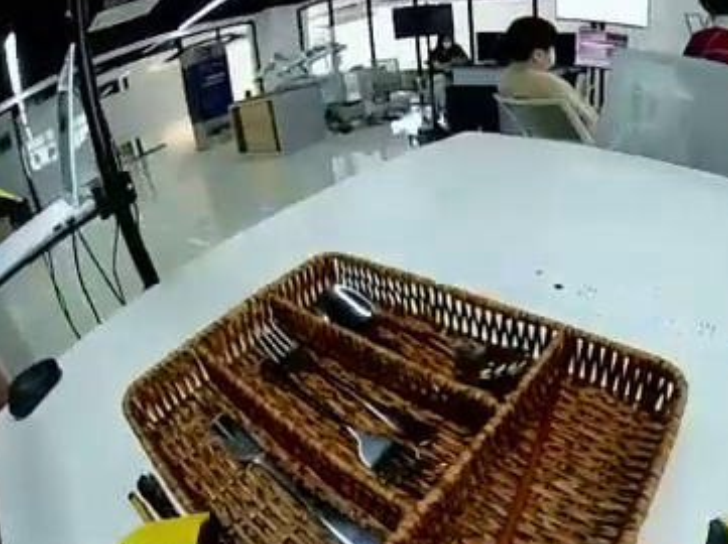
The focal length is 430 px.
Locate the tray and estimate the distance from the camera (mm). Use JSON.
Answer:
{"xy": [599, 506], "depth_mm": 192}

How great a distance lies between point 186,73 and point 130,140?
1.303 metres

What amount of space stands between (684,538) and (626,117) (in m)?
1.053

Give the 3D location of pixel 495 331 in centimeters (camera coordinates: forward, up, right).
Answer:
(31.9, -4.6, 10.2)

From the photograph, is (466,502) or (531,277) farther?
(531,277)

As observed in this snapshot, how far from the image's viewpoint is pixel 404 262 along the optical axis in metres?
0.504

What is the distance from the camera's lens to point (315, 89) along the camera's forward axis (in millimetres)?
5020

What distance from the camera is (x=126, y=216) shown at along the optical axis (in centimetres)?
72.2

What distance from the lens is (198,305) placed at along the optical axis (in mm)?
517

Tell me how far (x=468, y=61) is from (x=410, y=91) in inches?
49.11

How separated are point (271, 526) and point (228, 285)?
36.0 cm

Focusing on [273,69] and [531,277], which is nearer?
[531,277]

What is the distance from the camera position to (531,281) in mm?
424

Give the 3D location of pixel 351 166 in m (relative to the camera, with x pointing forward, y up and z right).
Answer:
(4.028, 1.017, -0.142)

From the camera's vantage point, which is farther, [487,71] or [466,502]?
[487,71]

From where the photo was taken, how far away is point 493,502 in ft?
0.706

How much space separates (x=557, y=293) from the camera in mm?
396

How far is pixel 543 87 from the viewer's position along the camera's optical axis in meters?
1.687
